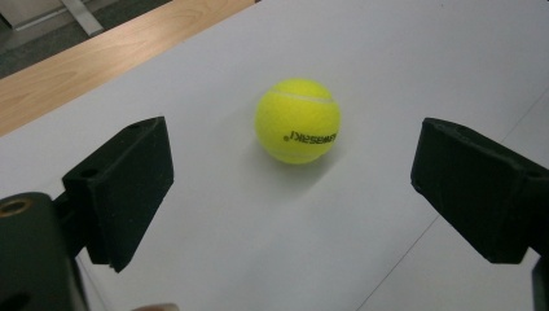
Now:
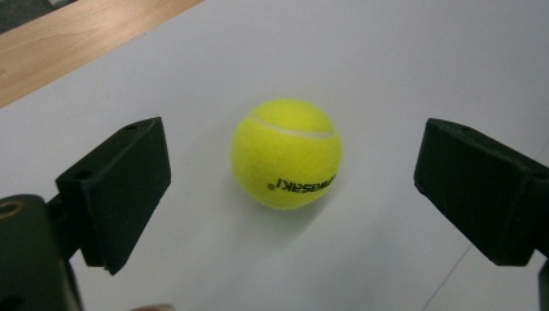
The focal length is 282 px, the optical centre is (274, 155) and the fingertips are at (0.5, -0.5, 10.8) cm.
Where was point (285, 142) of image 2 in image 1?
[296, 104]
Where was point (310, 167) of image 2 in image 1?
[315, 122]
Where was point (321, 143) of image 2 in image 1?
[323, 105]
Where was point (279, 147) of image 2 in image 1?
[291, 107]
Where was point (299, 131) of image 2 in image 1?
[307, 96]
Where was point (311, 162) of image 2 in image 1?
[316, 118]
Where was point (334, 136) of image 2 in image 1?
[333, 103]
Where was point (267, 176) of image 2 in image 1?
[283, 130]
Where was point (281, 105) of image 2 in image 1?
[293, 80]
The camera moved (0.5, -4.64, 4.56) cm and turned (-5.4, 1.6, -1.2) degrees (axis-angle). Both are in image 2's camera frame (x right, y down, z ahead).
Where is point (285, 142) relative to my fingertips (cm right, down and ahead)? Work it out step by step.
Same point in image 1: (296, 104)
Lens distortion: small
With the camera's turn undone = (296, 104) rotated by (5.4, -1.6, 1.2) degrees = (290, 77)
Disparity in y = 77 − 142 = -65 px
Pixels from centre = 77 − 155 = -78 px
Depth = (focal length × move down − pixels from centre × move ahead) ÷ disparity = (282 × (-4.64) − (-78) × 4.56) ÷ (-65) = (-1308.48 − (-355.68)) ÷ (-65) = -952.8 ÷ (-65) = 14.7 cm
Right of the camera = (x − centre x) × depth ÷ focal length = (285 − 274) × 14.7 ÷ 282 = 0.6 cm
Down from the camera = (y − centre y) × depth ÷ focal length = (142 − 155) × 14.7 ÷ 282 = -0.7 cm
Offset = (right, down, depth) − fingertips = (0.6, -0.7, 14.7) − (0.5, -0.5, 10.8) = (0.1, -0.2, 3.9) cm
Between the fingers? no
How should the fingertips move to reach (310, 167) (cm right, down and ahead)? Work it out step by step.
Same point in image 1: (315, 122)
Lens distortion: small
With the camera's turn undone = (315, 122) rotated by (5.4, -1.6, 1.2) degrees = (309, 96)
Disparity in y = 96 − 167 = -71 px
Pixels from centre = 96 − 155 = -59 px
Depth = (focal length × move down − pixels from centre × move ahead) ÷ disparity = (282 × (-4.64) − (-59) × 4.56) ÷ (-71) = (-1308.48 − (-269.04)) ÷ (-71) = -1039.44 ÷ (-71) = 14.6 cm
Right of the camera = (x − centre x) × depth ÷ focal length = (310 − 274) × 14.6 ÷ 282 = 1.9 cm
Down from the camera = (y − centre y) × depth ÷ focal length = (167 − 155) × 14.6 ÷ 282 = 0.6 cm
Offset = (right, down, depth) − fingertips = (1.9, 0.6, 14.6) − (0.5, -0.5, 10.8) = (1.4, 1.1, 3.8) cm
Between the fingers? no
